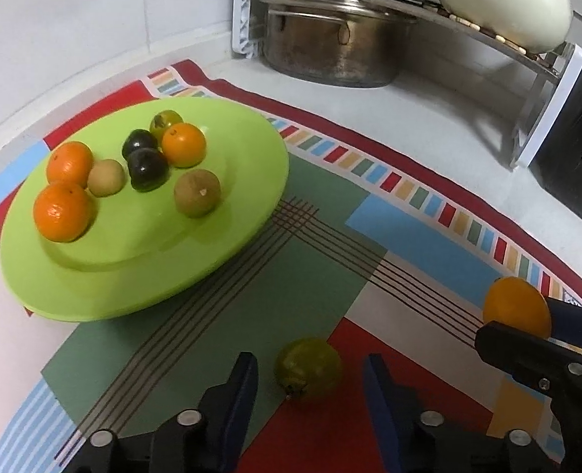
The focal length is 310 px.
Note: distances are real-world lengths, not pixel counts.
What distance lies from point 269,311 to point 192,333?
0.131ft

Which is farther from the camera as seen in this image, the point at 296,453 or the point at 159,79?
the point at 159,79

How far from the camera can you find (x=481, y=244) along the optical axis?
19.1cm

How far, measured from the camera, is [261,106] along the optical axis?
289 mm

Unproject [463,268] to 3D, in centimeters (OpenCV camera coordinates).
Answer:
(11.1, 1.8, 17.5)

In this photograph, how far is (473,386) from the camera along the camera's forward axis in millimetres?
125

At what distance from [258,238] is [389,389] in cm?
11.6

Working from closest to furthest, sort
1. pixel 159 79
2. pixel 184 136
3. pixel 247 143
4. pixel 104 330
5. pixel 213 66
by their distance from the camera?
pixel 104 330 → pixel 184 136 → pixel 247 143 → pixel 159 79 → pixel 213 66

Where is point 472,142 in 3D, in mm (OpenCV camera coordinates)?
(203, -116, 296)

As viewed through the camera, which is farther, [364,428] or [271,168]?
[271,168]

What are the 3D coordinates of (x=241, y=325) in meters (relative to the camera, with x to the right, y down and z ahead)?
(-0.024, 0.043, 0.143)

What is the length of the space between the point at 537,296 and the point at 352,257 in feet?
0.34

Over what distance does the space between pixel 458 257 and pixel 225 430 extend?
6.89 inches

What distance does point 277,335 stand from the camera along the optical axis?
0.463ft

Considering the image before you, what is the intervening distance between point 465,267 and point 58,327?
25.3 cm

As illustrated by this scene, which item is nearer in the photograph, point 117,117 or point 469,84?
point 117,117

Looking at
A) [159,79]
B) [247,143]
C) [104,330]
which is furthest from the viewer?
[159,79]

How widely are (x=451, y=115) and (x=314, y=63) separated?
183 mm

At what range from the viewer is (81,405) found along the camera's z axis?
108 mm

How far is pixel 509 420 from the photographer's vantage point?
111 mm

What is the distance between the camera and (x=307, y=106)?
29.8cm

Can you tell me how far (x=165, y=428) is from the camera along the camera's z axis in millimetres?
64

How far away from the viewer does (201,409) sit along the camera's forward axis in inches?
3.02
